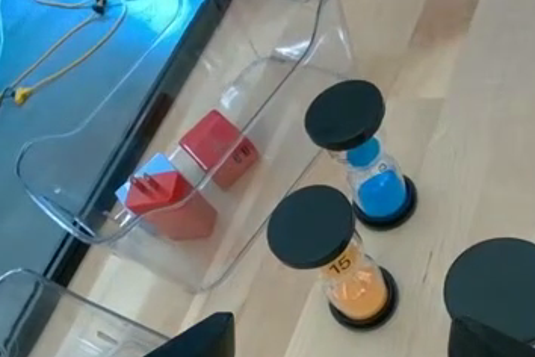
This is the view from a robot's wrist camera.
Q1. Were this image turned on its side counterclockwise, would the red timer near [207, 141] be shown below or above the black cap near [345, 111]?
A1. Below.

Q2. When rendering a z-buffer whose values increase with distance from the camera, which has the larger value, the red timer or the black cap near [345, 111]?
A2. The red timer.

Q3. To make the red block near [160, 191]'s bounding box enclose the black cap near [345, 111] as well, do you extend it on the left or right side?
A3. Right.

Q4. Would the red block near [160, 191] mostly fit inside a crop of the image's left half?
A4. Yes.

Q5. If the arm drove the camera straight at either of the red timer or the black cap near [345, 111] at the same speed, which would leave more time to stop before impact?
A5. The red timer.

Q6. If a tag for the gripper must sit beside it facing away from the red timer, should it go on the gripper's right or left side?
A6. Right.

